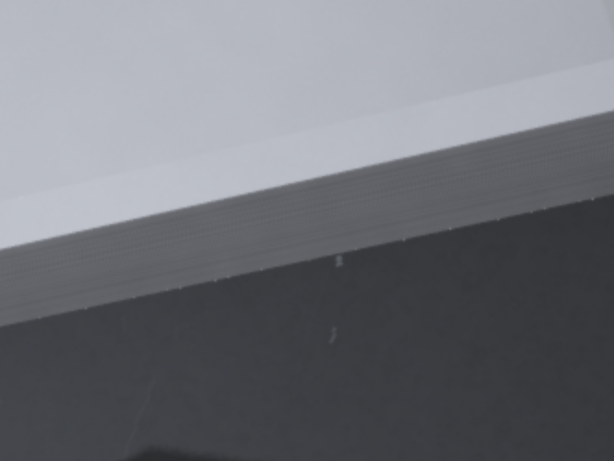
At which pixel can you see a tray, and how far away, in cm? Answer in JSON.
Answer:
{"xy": [84, 37], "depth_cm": 16.4}

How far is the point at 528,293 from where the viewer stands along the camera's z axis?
15.3 centimetres

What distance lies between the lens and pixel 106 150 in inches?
6.21

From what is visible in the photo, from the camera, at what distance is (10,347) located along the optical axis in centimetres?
15.1

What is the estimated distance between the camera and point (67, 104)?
0.526 feet

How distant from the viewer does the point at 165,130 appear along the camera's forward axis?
0.521 feet

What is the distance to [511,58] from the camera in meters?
0.162

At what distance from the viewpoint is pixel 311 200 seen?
0.406ft
